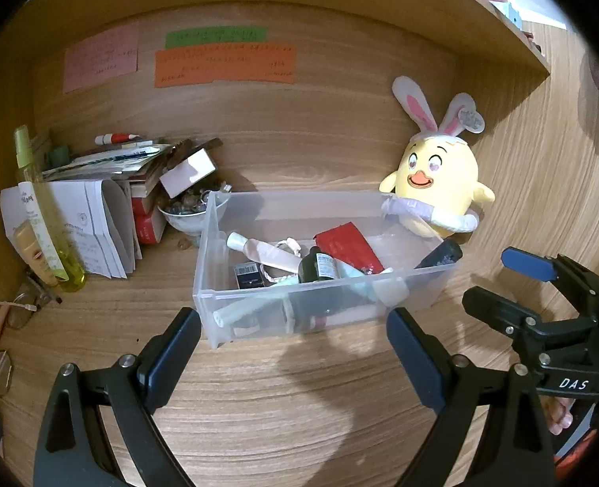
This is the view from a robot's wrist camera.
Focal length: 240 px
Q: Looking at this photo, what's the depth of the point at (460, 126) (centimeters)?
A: Its depth is about 31.0 cm.
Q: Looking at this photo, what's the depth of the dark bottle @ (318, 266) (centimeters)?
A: Its depth is about 21.7 cm.
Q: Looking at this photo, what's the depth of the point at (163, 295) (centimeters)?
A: Its depth is about 24.2 cm.
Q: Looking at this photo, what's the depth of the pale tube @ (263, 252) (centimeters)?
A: Its depth is about 29.1 cm.
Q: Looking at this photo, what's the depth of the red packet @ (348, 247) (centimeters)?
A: Its depth is about 29.8 cm.
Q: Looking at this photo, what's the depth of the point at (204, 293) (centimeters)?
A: Its depth is about 15.7 cm.
